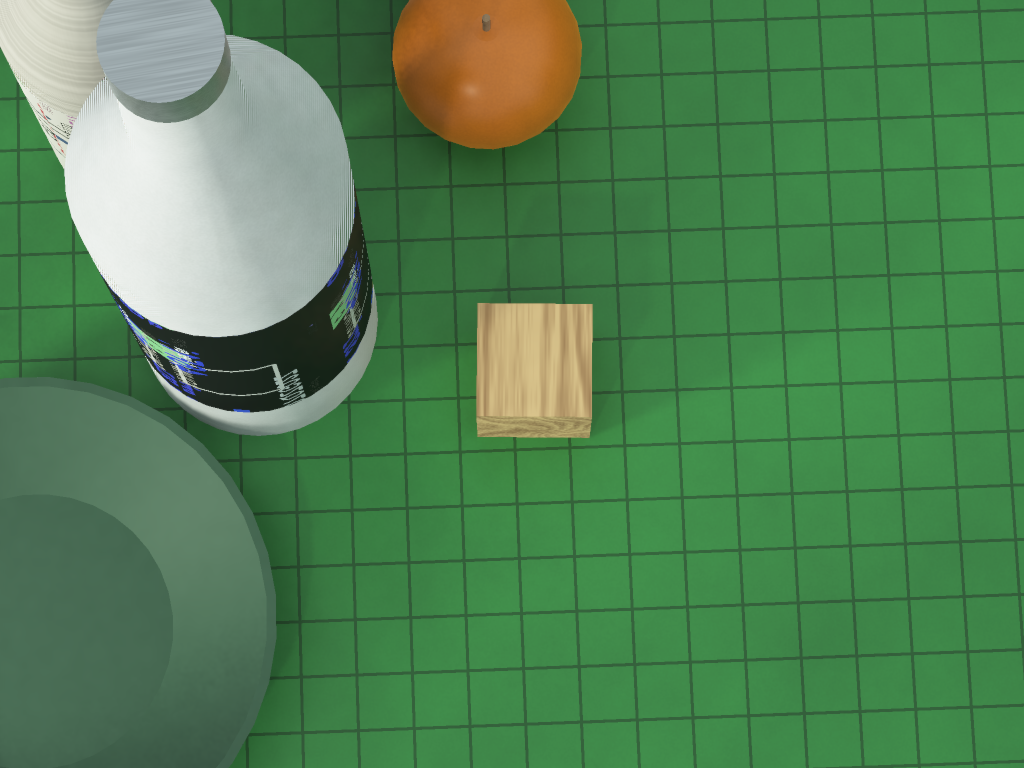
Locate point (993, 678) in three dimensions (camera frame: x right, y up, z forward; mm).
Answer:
(152, -93, 1037)

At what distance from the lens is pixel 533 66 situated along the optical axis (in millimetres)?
1024

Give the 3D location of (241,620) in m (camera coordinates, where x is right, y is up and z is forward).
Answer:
(-0.084, -0.074, 1.023)

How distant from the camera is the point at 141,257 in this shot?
33.77 inches

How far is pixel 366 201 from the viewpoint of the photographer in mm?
1068

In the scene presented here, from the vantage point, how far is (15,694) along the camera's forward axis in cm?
103.3

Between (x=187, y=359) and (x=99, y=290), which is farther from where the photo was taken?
(x=99, y=290)

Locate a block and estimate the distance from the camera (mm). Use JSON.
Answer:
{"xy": [534, 370], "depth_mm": 1020}

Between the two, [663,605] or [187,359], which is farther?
[663,605]

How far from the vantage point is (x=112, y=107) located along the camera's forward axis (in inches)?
33.16

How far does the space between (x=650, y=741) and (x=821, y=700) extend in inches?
2.19

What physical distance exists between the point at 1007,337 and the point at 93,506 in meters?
0.30

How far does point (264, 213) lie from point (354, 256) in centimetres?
8.9

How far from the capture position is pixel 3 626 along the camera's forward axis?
1037 millimetres

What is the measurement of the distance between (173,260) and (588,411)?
202 mm

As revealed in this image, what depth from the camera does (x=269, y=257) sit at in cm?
86.0

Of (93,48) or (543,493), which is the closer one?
(93,48)

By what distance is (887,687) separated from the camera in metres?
1.04
